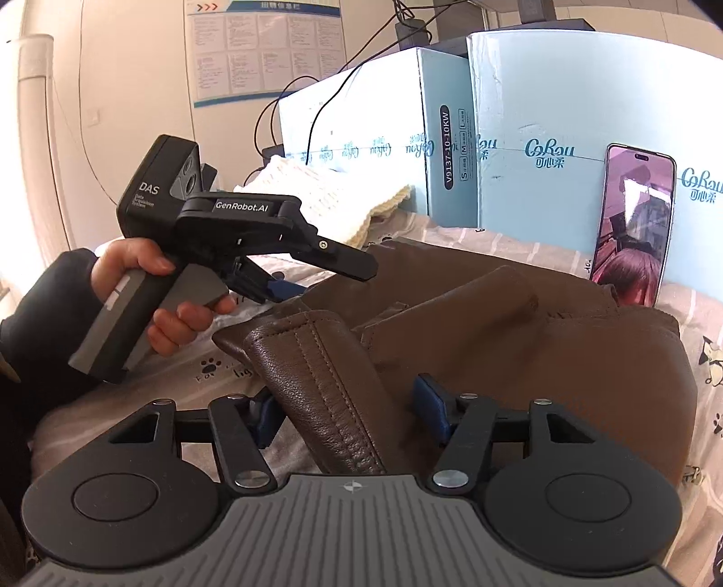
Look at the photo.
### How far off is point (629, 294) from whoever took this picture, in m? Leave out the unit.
0.23

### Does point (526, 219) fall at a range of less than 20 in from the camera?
yes

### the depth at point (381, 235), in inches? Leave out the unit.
18

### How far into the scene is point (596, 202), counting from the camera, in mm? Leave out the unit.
264

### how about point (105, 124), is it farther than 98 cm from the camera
yes

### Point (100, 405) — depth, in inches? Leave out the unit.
8

